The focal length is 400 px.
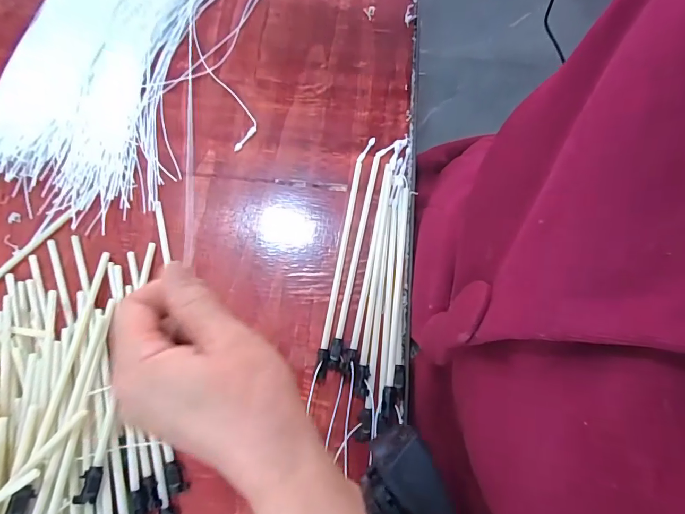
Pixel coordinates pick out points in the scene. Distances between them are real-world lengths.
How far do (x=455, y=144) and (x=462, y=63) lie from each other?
0.932 m

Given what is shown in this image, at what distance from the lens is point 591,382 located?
0.467 ft

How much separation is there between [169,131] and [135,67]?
3.15 inches

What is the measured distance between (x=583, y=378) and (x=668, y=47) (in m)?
0.122

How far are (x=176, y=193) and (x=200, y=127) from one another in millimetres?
74

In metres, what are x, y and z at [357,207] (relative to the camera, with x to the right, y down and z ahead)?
(0.014, -0.047, 0.378)

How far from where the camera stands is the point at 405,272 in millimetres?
361

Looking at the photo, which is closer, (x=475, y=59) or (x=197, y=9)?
(x=197, y=9)

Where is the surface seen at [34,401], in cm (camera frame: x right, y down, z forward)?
(-22.4, 10.5, 29.2)

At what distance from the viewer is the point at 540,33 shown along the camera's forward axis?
1230mm

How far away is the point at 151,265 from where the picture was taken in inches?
13.85

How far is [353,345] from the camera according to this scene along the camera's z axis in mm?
334

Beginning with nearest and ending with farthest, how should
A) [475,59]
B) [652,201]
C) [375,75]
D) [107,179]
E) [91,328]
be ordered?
[652,201], [91,328], [107,179], [375,75], [475,59]

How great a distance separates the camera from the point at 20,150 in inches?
14.15

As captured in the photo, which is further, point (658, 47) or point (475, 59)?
point (475, 59)

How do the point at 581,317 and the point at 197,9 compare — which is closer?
the point at 581,317

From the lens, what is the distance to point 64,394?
0.988ft

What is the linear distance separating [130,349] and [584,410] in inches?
7.42

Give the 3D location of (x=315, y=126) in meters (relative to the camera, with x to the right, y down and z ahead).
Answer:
(-0.027, -0.130, 0.398)

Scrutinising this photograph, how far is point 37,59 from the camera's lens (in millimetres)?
392

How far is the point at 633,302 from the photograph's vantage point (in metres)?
0.134

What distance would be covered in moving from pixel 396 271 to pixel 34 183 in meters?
0.335

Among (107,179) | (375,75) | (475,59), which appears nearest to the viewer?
(107,179)
